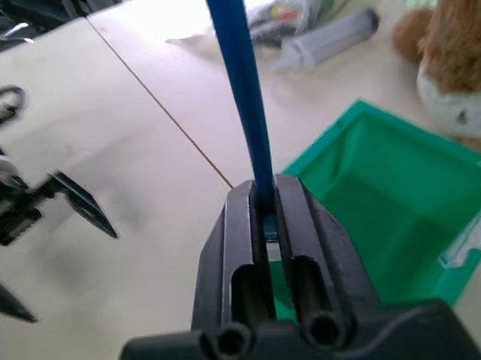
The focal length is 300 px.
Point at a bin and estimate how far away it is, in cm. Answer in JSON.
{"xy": [376, 202], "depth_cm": 24.5}
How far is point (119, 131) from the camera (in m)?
0.356
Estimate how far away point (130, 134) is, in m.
0.352
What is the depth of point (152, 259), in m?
0.251
